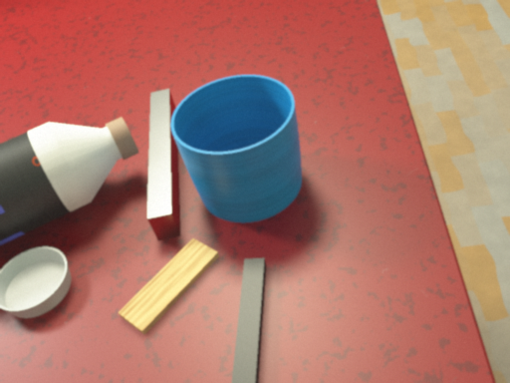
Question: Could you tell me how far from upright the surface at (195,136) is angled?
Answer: 2 degrees.

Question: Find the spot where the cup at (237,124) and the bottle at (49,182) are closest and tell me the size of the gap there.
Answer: 0.044 m.

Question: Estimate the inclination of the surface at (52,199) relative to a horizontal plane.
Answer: 89 degrees.

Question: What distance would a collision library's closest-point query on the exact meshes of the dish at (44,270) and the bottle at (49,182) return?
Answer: 0.017 m.

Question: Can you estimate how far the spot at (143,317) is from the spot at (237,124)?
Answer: 0.159 m.

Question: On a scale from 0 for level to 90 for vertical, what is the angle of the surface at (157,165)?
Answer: 0 degrees.

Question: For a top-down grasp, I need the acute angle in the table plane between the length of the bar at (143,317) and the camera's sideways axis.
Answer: 51 degrees.

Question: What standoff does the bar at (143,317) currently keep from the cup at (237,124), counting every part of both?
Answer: 0.025 m.

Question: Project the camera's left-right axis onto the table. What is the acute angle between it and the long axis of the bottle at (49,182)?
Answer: 28 degrees.

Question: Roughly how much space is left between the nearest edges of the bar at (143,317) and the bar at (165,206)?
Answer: 0.013 m.

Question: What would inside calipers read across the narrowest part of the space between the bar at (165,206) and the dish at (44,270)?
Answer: 0.060 m.

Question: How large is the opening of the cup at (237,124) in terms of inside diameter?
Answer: 0.078 m.

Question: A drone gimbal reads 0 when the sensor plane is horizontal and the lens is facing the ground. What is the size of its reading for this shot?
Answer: 46 degrees.

